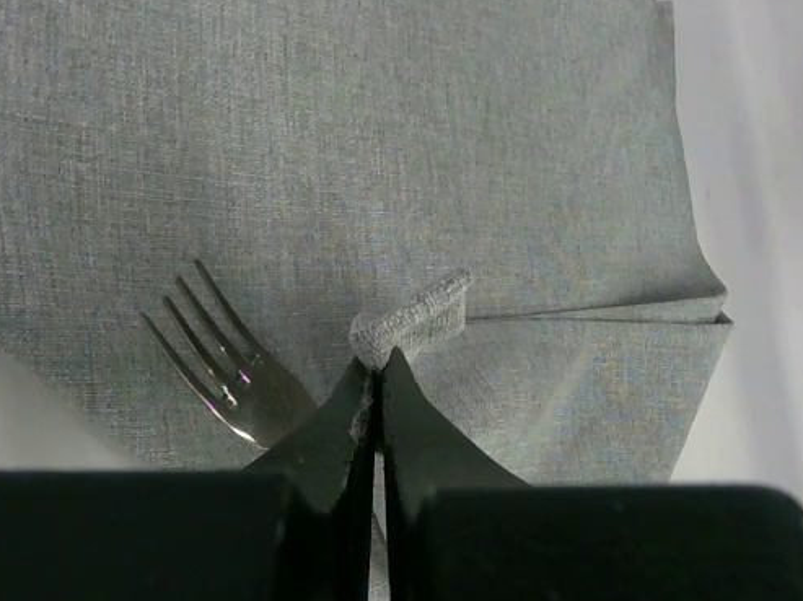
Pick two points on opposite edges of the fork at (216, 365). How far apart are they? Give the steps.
Real span: about 2.3 cm
Edge pixels: (191, 387), (253, 336)
Span in the image = sqrt((253 - 191)^2 + (387 - 336)^2) = 80 px
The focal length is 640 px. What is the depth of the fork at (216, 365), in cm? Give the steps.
Depth = focal length * real span / span in the image = 640 * 2.3 / 80 = 18.4 cm
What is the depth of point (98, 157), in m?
0.170
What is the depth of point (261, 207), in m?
0.197
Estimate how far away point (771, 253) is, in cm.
41.6
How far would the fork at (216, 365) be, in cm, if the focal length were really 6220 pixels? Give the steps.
Depth = focal length * real span / span in the image = 6220 * 2.3 / 80 = 178.8 cm
